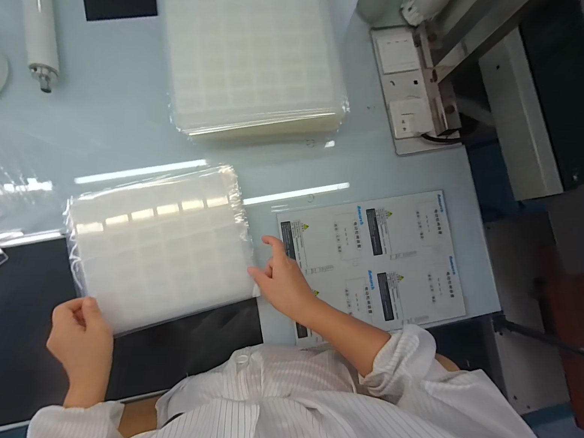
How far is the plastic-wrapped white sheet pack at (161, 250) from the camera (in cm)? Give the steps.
Endpoints: (71, 270), (249, 228)
True span ~ 31.3 cm
Span in pixels = sqrt((249 - 71)**2 + (270 - 228)**2) = 183 px
Focal length ~ 250 px
Distance = focal length * true span / span in pixels = 250 * 31.3 / 183 = 42.8 cm
